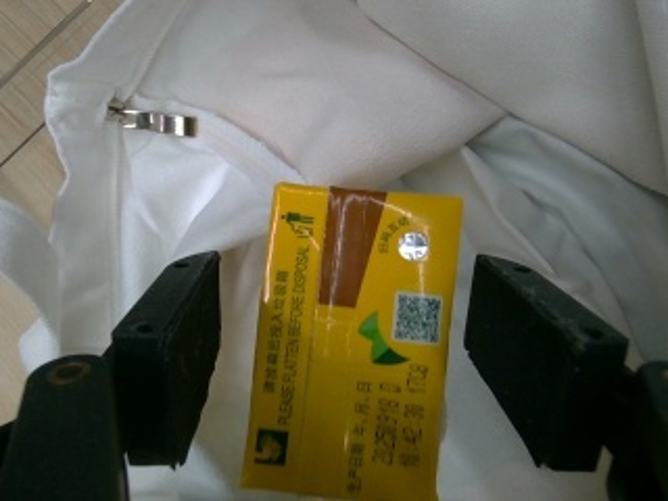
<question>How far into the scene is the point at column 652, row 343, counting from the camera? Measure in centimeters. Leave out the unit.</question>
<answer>18.4</answer>
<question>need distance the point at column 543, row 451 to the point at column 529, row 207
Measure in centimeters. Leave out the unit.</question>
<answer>13.4</answer>
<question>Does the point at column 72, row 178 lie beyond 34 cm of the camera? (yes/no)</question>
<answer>No.</answer>
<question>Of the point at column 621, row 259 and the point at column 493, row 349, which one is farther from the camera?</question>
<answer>point at column 621, row 259</answer>
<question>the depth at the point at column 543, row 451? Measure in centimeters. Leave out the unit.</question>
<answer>7.8</answer>
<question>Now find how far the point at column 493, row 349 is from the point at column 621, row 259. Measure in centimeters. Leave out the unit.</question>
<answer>12.6</answer>
